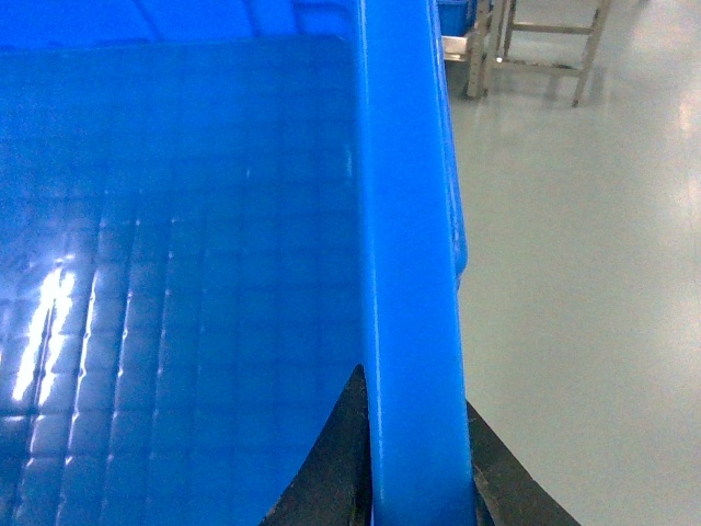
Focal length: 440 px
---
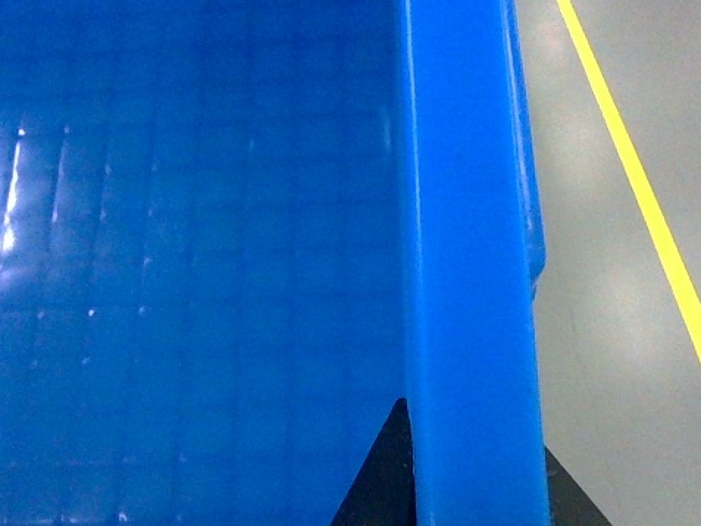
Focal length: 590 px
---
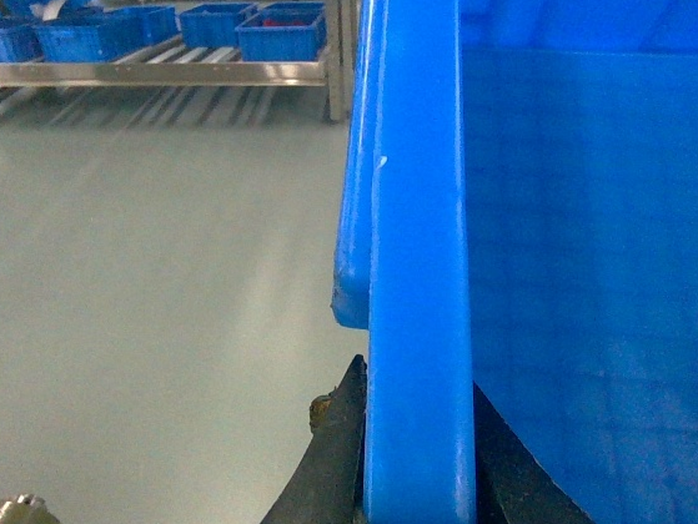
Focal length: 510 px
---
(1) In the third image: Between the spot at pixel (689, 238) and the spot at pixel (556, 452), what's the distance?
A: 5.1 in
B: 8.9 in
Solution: A: 5.1 in
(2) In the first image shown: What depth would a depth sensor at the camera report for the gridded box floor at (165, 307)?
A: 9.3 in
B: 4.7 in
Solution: A: 9.3 in
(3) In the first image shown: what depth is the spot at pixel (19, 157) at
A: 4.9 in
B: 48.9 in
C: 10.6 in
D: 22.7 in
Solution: C: 10.6 in
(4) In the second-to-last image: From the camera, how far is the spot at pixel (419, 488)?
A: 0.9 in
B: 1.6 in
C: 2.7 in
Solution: C: 2.7 in
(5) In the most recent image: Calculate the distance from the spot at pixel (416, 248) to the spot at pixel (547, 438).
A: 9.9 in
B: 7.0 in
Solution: B: 7.0 in
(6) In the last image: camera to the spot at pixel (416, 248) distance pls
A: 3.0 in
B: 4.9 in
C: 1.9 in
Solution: A: 3.0 in
